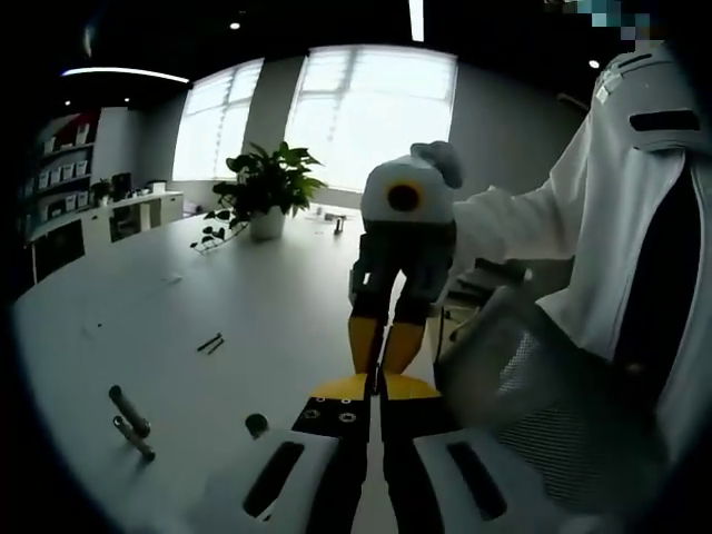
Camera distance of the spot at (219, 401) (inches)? 8.0 in
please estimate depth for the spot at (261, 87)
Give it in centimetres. 202.2 cm
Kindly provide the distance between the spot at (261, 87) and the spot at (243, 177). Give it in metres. 2.519 m
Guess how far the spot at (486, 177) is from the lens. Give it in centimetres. 204.3 cm
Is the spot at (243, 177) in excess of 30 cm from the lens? yes
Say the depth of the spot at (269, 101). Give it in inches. 82.1 in
